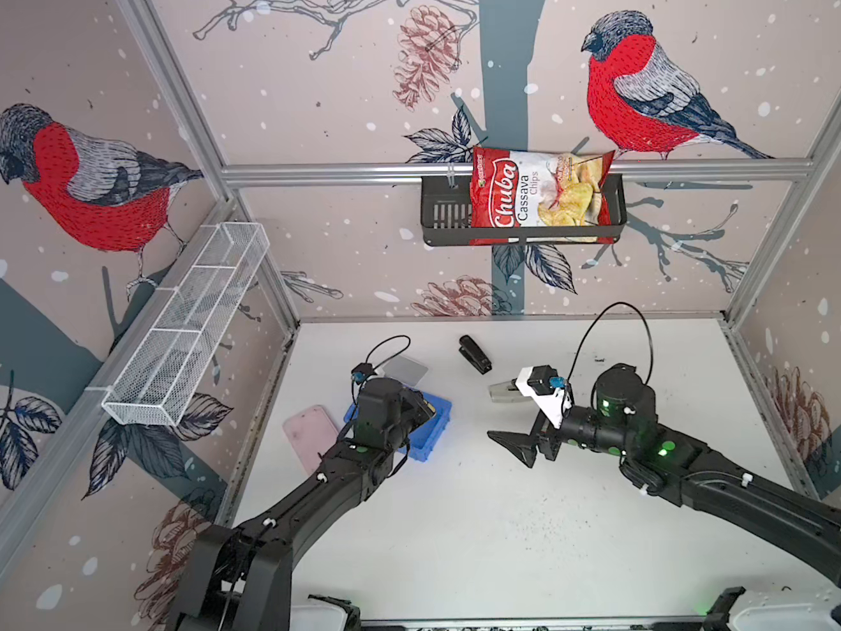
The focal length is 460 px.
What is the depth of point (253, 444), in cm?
105.7
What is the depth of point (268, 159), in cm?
93.6
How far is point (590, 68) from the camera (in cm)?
84.2
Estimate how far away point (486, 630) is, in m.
0.78
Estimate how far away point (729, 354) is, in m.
1.17
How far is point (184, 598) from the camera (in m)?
0.43
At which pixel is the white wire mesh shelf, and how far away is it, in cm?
(152, 386), 70.7 cm
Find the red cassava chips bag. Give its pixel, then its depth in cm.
(508, 188), 89.0 cm
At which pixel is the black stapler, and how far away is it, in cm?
(480, 362), 110.3 cm
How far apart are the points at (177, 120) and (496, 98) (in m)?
0.58
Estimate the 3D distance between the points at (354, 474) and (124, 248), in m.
0.53
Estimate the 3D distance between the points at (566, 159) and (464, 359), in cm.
50.9
